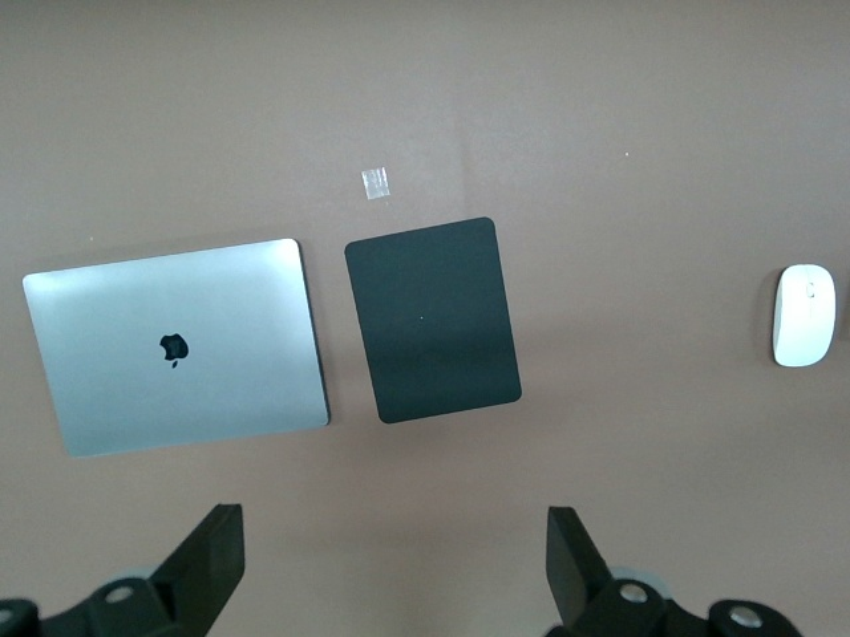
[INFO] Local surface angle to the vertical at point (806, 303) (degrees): 87
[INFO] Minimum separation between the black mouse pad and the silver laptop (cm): 5
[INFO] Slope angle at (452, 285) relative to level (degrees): 0
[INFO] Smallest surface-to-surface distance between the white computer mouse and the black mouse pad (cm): 28
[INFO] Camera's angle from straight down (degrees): 9
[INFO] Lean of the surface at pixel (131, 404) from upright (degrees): 89
